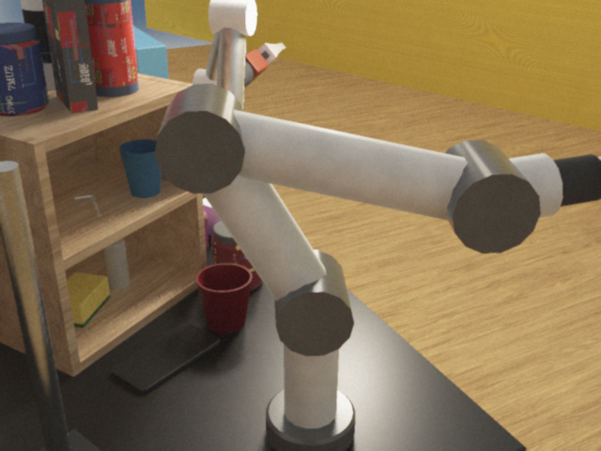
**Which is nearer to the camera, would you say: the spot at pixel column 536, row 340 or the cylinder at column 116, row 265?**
the cylinder at column 116, row 265

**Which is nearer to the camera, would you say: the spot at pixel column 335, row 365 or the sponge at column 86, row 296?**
the spot at pixel column 335, row 365

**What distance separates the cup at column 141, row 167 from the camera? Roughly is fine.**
about 1.09m

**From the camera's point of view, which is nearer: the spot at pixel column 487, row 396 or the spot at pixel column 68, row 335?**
the spot at pixel column 68, row 335

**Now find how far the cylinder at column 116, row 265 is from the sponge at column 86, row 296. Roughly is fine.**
about 0.09m

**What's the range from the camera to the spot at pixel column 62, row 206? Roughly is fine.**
about 1.10m

